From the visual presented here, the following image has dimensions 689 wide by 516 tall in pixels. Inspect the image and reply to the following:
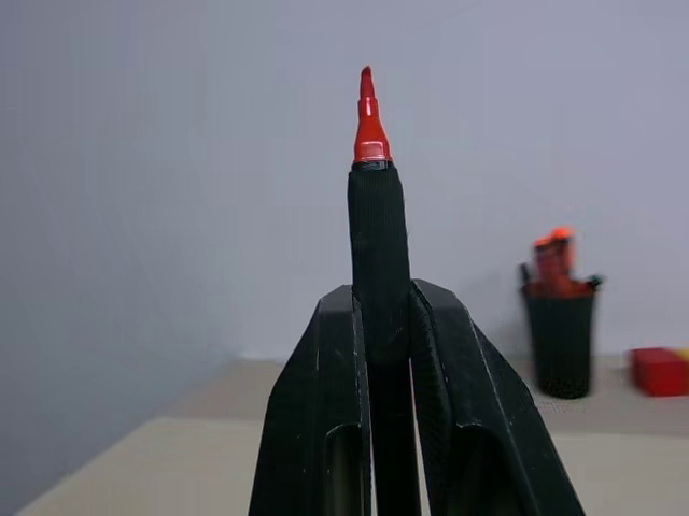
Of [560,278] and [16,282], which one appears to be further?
[16,282]

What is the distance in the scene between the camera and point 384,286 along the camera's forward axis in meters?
0.091

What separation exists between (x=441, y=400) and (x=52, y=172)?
91.4cm

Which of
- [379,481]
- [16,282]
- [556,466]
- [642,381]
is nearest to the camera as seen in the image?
[556,466]

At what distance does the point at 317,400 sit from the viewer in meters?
0.063

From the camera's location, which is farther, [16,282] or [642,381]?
[16,282]

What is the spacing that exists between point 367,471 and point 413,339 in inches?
1.20

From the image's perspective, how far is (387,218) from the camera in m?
0.096

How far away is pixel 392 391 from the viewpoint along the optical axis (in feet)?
0.285

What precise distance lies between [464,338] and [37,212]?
3.050ft

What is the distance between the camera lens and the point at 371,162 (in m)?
0.100

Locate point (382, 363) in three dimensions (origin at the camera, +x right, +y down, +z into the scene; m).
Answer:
(0.008, 0.021, 0.087)

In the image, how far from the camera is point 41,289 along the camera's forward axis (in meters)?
0.800

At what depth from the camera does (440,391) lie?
63mm

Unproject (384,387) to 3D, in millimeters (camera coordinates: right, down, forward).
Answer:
(8, 26, 87)

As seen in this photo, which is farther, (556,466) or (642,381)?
(642,381)

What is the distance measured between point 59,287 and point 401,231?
0.884 m

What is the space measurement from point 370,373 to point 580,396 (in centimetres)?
47.1

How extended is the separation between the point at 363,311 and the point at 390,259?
1.3 cm

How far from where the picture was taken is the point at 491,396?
62 millimetres

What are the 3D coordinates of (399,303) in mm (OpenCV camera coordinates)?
(12, 9, 90)

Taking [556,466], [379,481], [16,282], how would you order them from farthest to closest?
[16,282] → [379,481] → [556,466]

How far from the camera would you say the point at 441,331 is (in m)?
0.072
